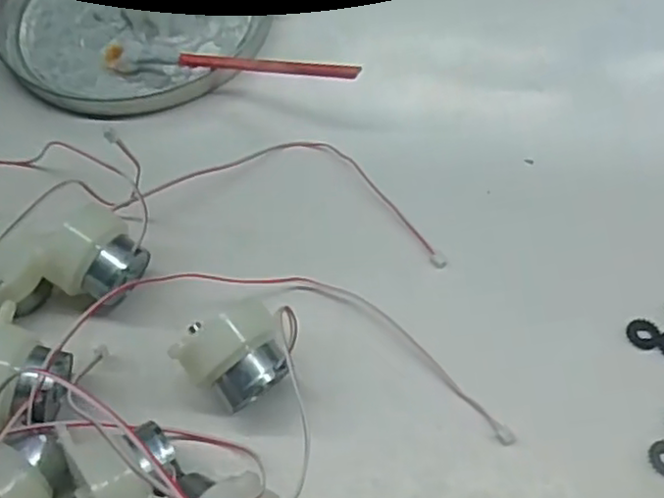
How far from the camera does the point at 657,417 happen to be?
216mm

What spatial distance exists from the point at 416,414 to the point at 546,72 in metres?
0.167

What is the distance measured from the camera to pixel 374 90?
0.962ft

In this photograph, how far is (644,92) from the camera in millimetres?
290

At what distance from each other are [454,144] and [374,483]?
0.456 ft

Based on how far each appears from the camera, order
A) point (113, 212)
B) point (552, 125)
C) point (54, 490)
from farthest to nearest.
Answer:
point (552, 125), point (113, 212), point (54, 490)

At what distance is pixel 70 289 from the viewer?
22.9cm

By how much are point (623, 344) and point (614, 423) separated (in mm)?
28

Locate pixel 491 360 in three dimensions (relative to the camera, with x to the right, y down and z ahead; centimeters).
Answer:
(5.3, 3.7, 22.7)

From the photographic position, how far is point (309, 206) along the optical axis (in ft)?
0.864

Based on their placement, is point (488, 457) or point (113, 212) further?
point (113, 212)

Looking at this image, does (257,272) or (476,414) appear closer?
(476,414)

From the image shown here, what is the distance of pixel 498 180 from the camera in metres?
0.268

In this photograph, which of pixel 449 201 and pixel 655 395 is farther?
pixel 449 201

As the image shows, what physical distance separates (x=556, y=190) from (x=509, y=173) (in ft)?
0.062

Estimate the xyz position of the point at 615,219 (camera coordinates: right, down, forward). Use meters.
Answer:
(0.106, -0.011, 0.259)

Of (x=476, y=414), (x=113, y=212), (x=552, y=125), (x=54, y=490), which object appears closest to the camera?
(x=54, y=490)

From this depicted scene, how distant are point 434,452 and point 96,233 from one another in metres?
0.133

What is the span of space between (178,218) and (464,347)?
11.8cm

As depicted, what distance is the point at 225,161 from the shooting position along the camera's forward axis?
27.5cm

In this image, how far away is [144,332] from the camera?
240mm

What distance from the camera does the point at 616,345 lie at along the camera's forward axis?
0.753 feet

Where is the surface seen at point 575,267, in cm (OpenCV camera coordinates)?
(8.7, 0.6, 24.6)
